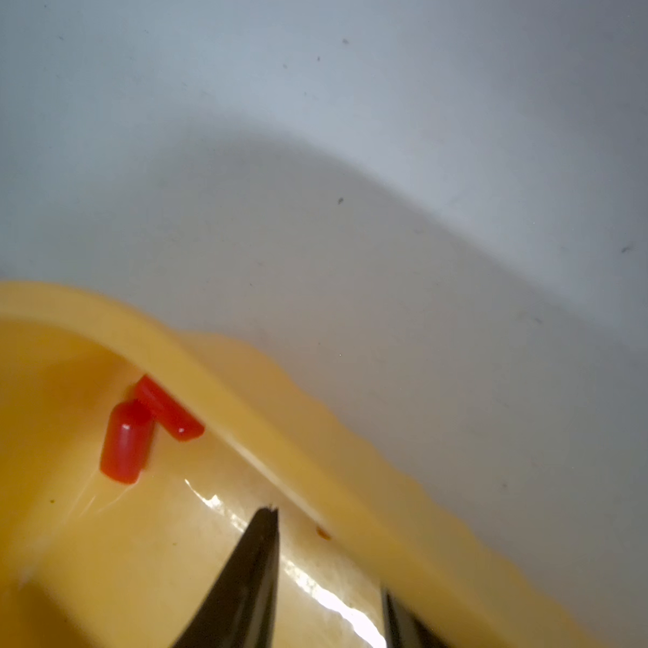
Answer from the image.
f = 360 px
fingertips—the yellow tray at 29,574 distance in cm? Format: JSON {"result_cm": 10.9}
